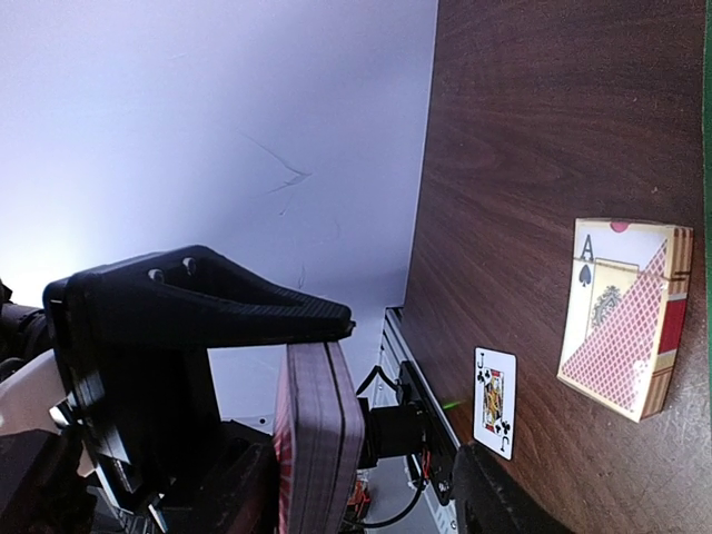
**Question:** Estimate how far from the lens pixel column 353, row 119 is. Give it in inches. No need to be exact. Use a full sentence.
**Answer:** In this image, the depth of pixel column 353, row 119 is roughly 18in.

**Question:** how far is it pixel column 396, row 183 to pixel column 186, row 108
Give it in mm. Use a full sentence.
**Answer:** The real-world distance between pixel column 396, row 183 and pixel column 186, row 108 is approximately 304mm.

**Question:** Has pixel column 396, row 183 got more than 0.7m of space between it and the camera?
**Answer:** no

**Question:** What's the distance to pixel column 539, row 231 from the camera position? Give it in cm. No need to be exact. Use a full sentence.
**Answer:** Seen from the camera, pixel column 539, row 231 lies at a depth of 24cm.

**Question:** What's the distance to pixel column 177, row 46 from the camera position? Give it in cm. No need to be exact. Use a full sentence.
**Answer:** Pixel column 177, row 46 sits 39cm from the camera.

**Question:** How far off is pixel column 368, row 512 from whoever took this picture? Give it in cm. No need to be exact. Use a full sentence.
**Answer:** The estimated depth of pixel column 368, row 512 from the camera is 70cm.

